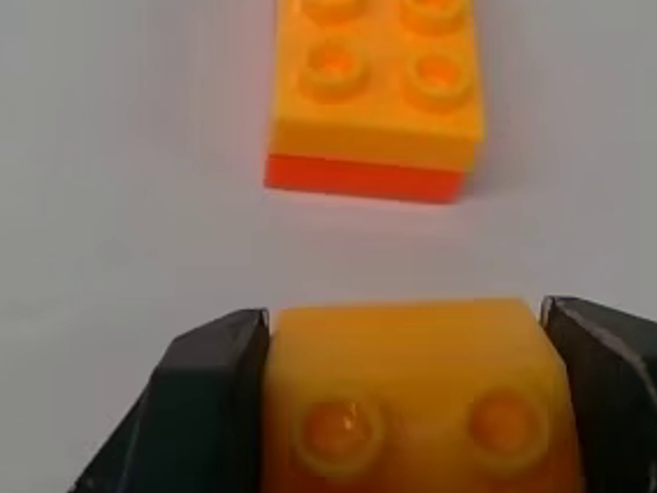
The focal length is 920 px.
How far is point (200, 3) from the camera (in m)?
0.17
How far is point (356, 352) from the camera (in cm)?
8.9
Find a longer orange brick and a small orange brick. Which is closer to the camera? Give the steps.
Longer orange brick: pixel (372, 17), depth ≈ 14.5 cm
Small orange brick: pixel (416, 440), depth ≈ 8.2 cm
Comparison: 8.2 < 14.5
Closer: small orange brick
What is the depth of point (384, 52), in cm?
14.2
